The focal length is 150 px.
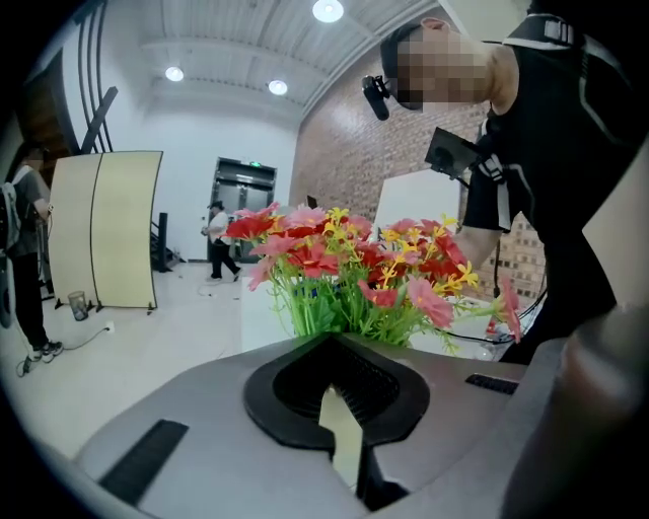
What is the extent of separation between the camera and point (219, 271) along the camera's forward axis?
2737 mm

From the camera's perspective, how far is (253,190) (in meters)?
4.396

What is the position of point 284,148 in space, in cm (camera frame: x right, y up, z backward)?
(-152.6, 383.8, -450.2)

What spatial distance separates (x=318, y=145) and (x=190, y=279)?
4.126 meters

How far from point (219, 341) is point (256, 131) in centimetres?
574.8

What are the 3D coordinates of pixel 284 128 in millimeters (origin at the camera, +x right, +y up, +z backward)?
(-1550, 4606, -4288)

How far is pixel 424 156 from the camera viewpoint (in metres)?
1.296

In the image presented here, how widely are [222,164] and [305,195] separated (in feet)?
9.352

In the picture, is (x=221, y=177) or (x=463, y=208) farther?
(x=221, y=177)

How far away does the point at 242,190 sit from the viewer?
4216 millimetres

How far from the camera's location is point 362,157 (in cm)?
207.5

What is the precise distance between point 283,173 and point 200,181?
8.585 ft

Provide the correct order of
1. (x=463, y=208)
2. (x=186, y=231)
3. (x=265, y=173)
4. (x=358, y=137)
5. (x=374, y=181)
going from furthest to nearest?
(x=265, y=173) > (x=186, y=231) > (x=358, y=137) > (x=374, y=181) > (x=463, y=208)

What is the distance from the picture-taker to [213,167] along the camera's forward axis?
3475 millimetres

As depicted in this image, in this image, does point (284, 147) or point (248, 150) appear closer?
point (248, 150)

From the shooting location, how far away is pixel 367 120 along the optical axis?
1.926 metres

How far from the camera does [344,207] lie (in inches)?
96.03
